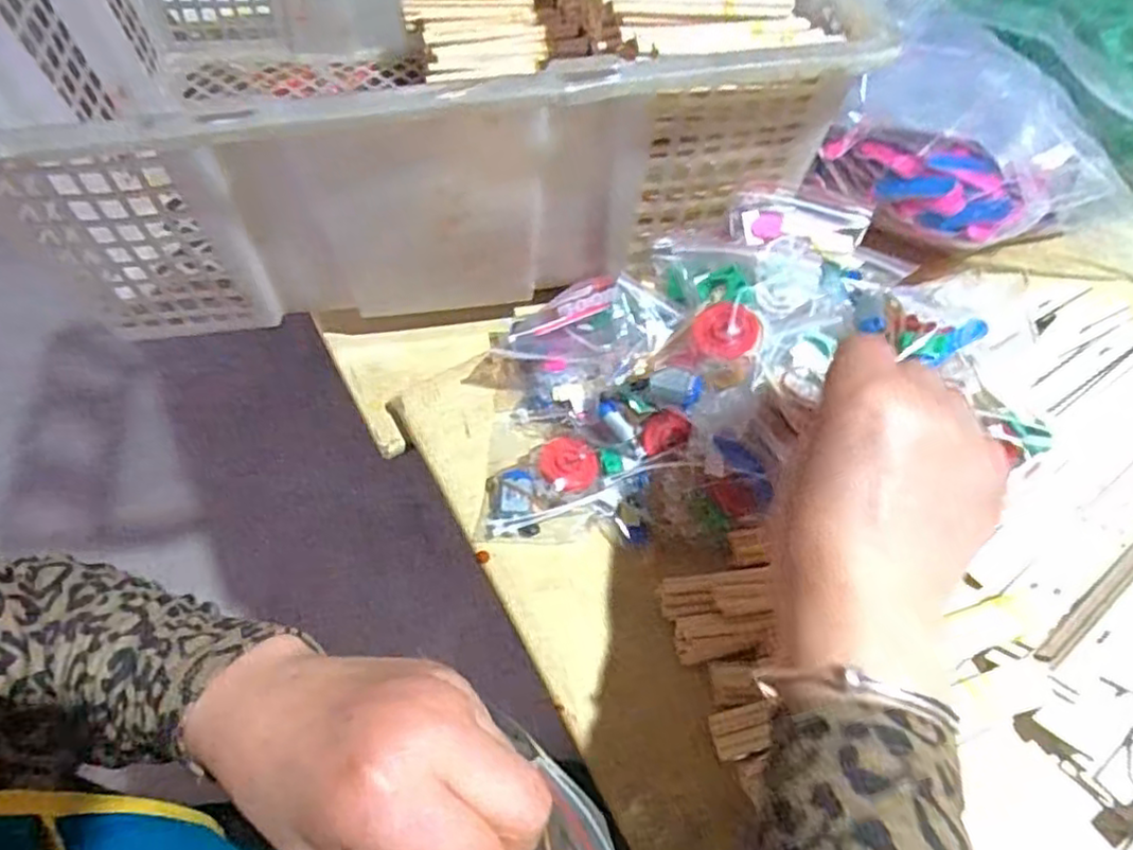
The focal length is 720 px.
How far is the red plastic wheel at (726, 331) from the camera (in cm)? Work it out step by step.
Opposite edges: (690, 331), (762, 331)
True size ≈ 3.8 cm
Apparent size = 762 − 690 = 72 px
Depth = focal length × true size ÷ apparent size = 720 × 3.8 ÷ 72 = 38.0 cm
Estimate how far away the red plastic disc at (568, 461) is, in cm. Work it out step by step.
Opposite edges: (536, 465), (599, 465)
True size ≈ 3.6 cm
Apparent size = 599 − 536 = 63 px
Depth = focal length × true size ÷ apparent size = 720 × 3.6 ÷ 63 = 41.1 cm
